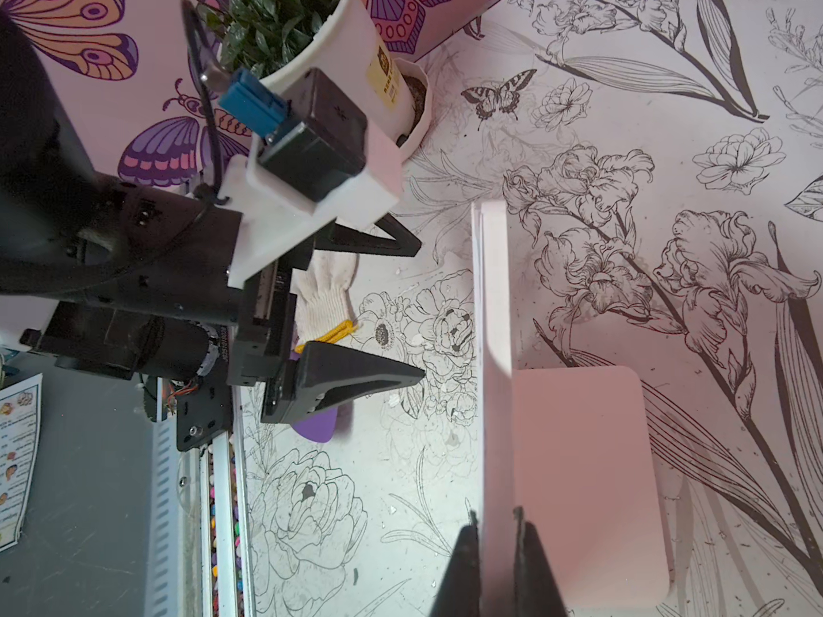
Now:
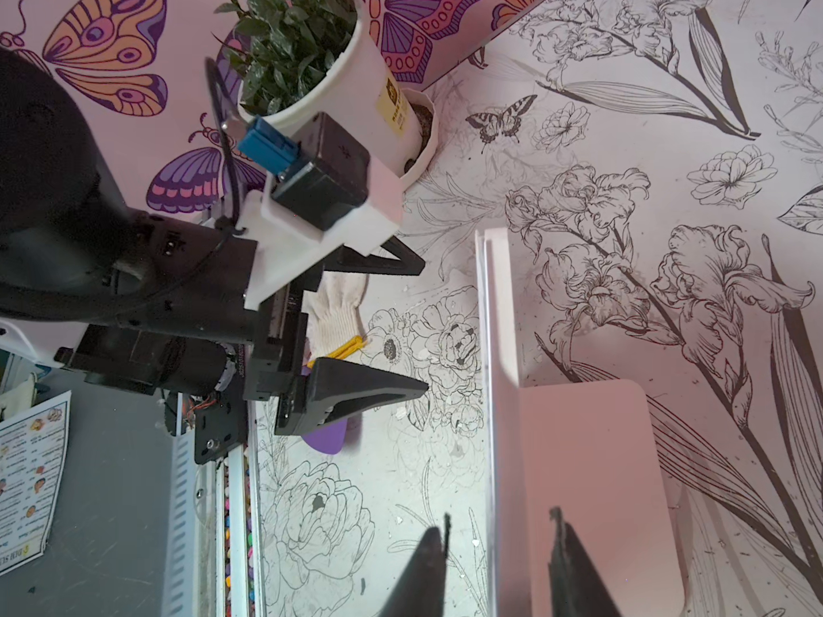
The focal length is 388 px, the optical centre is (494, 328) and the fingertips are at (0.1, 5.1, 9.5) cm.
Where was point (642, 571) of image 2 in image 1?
[625, 562]
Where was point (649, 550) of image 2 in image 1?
[634, 542]
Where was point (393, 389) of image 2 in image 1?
[387, 376]
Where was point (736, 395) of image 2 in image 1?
[739, 385]
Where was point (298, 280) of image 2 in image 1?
[287, 256]
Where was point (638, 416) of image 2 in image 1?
[633, 405]
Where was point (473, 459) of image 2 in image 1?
[469, 448]
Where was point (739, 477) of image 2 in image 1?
[741, 469]
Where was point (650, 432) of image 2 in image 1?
[646, 422]
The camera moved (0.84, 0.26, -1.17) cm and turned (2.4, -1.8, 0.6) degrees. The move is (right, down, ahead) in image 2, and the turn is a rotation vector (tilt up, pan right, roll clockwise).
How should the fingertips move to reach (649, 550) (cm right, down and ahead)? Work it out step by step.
Match in image 1: (634, 542)
Lens distortion: small
Corrected for the turn = (634, 542) rotated by (-2.4, 1.8, -0.6) degrees = (654, 565)
Parallax in y = 565 - 550 = 15 px
Pixels from centre = 565 - 328 = 237 px
Depth = (focal length * move down - pixels from centre * move ahead) / parallax = (388 * 0.26 - 237 * (-1.17)) / 15 = (100.88 - (-277.29)) / 15 = 378.17 / 15 = 25.2 cm
Right of the camera: about 10.0 cm
Down from the camera: about 13.5 cm
Offset = (right, down, depth) - fingertips = (10.0, 13.5, 25.2) - (0.1, 5.1, 9.5) = (9.9, 8.4, 15.7) cm
Would closing now pinch that exact spot? no
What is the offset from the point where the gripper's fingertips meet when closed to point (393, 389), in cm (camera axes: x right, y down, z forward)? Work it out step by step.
Match in image 1: (387, 376)
Lens distortion: small
Corrected for the turn = (387, 376) rotated by (-2.4, 1.8, -0.6) degrees = (400, 393)
Parallax in x = 400 - 393 = 7 px, too small to triangulate
Estimated depth: about 22.9 cm
Right of the camera: about -6.0 cm
Down from the camera: about 3.4 cm
Offset = (right, down, depth) - fingertips = (-6.0, 3.4, 22.9) - (0.1, 5.1, 9.5) = (-6.1, -1.7, 13.4) cm
Would closing now pinch that exact spot? no
